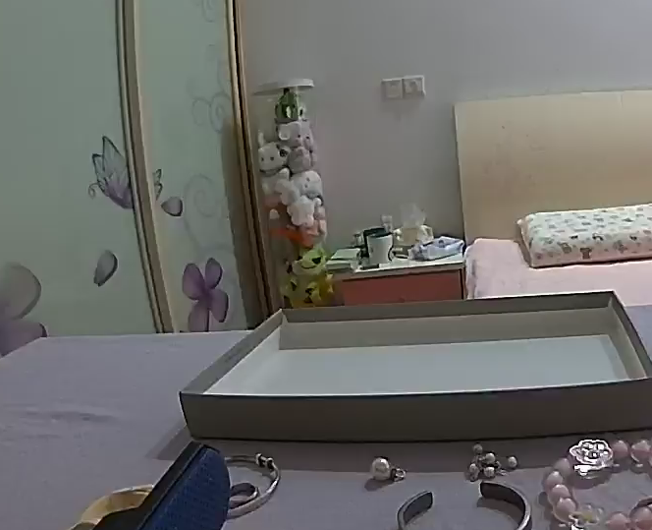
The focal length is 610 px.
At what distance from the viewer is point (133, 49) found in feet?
5.492

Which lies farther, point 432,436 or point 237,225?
point 237,225

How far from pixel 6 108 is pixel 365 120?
153.7 centimetres

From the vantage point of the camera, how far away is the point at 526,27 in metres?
2.201

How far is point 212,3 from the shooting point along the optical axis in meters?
2.263

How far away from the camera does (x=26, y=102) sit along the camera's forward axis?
127.5 cm

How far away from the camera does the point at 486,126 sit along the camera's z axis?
2.268 m

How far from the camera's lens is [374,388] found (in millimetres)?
469

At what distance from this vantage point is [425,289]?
214.7cm

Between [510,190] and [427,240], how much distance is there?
38.2 centimetres

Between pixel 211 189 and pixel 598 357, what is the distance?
1.932m

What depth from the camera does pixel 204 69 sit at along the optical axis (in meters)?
2.201

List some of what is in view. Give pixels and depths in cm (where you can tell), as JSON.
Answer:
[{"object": "empty grey tray", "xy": [422, 412], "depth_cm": 36.4}, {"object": "grey cuff", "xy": [463, 526], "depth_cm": 27.8}, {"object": "pink bead bracelet", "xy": [619, 490]}]

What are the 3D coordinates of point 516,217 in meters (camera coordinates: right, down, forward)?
(0.742, -0.187, 2.286)

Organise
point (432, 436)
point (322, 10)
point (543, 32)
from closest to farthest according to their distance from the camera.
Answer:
point (432, 436), point (543, 32), point (322, 10)

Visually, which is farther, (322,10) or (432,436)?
(322,10)

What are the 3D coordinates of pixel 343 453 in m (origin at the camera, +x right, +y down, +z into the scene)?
(0.008, 0.119, 0.376)

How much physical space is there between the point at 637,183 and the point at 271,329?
2.033 metres
